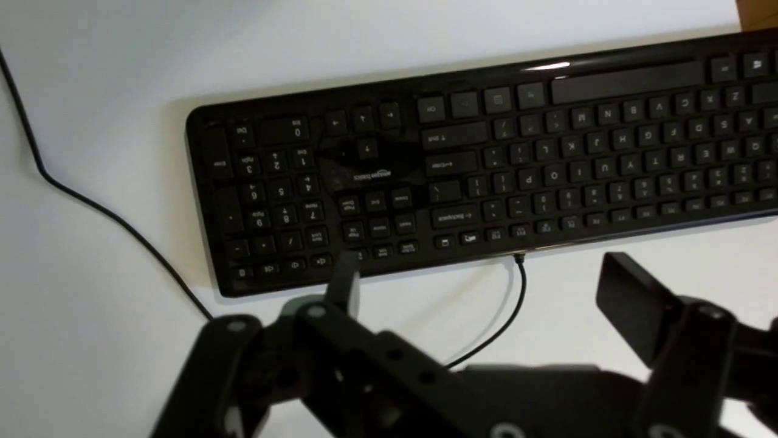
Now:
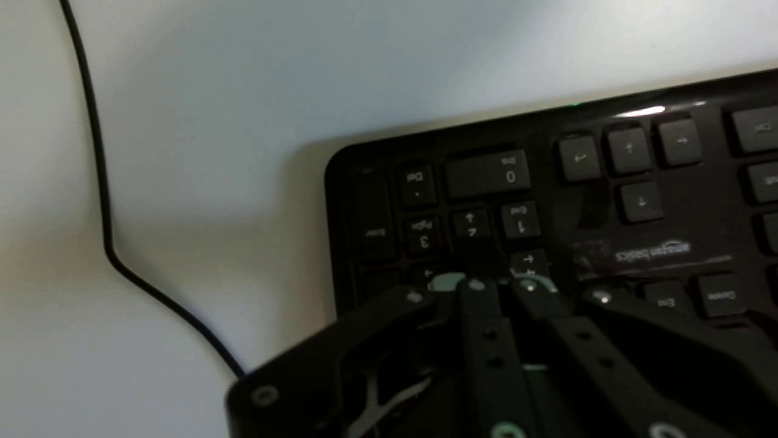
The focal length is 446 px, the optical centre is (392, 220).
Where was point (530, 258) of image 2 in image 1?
[308, 178]
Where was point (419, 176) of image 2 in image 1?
[244, 130]
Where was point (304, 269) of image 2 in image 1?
[180, 182]
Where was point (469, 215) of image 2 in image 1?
[274, 154]
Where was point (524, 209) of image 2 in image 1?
[305, 151]
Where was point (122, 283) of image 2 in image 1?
[55, 190]
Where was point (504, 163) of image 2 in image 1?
[293, 124]
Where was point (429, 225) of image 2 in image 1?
[251, 159]
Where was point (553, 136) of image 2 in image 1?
[322, 108]
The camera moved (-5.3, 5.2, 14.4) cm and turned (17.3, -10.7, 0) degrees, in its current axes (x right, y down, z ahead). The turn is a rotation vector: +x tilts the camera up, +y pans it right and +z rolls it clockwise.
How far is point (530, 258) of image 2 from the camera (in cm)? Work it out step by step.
Match in image 1: (308, 178)
Lens distortion: small
Corrected for the turn = (308, 178) rotated by (-17.3, 10.7, 0) degrees = (392, 314)
Shift in x = 392 − 530 = -138 px
Pixels from centre = 392 − 392 = 0 px
Depth = (focal length × move right − pixels from centre × move ahead) ÷ shift = (446 × (-5.3) − 0 × 14.4) ÷ (-138) = (-2363.8 − 0) ÷ (-138) = -2363.8 ÷ (-138) = 17.1 cm
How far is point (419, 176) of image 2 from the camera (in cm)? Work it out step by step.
Match in image 1: (244, 130)
Lens distortion: small
Corrected for the turn = (244, 130) rotated by (-17.3, 10.7, 0) degrees = (334, 267)
Shift in y = 267 − 176 = 91 px
Pixels from centre = 267 − 220 = 47 px
Depth = (focal length × move down − pixels from centre × move ahead) ÷ shift = (446 × 5.2 − 47 × 14.4) ÷ 91 = (2319.2 − 676.8) ÷ 91 = 1642.4 ÷ 91 = 18.0 cm
